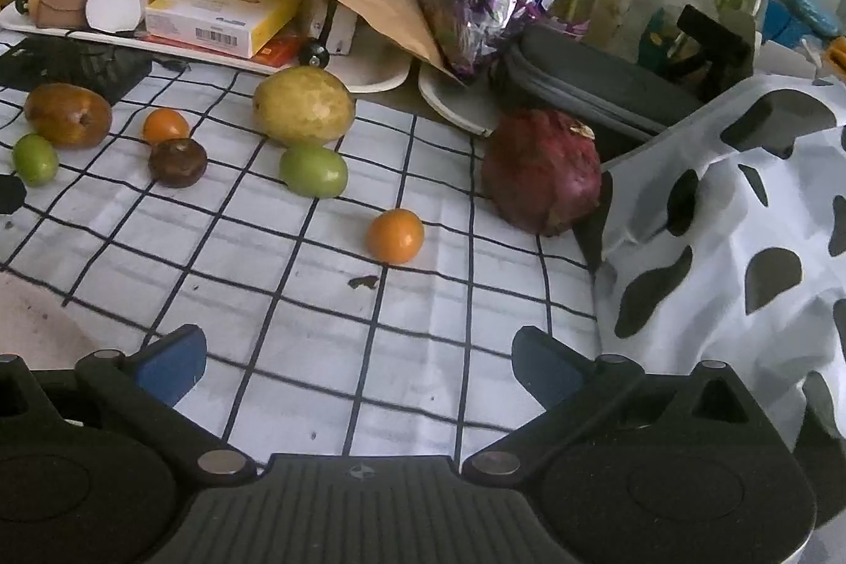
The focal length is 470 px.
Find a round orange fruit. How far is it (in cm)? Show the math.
Location: (396, 236)
Edge pixels: (368, 230), (422, 241)
Span in pixels = sqrt((422 - 368)^2 + (241 - 230)^2) = 55 px
Real span: about 2.8 cm
Depth = focal length * real span / span in pixels = 470 * 2.8 / 55 = 23.9 cm
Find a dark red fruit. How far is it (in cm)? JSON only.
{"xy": [541, 172], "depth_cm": 24.5}
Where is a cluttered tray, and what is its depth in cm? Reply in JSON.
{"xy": [374, 65], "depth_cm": 38.3}
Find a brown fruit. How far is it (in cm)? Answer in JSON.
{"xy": [70, 115], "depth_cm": 22.7}
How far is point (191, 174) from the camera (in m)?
0.25
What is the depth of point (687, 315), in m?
0.20
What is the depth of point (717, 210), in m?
0.21
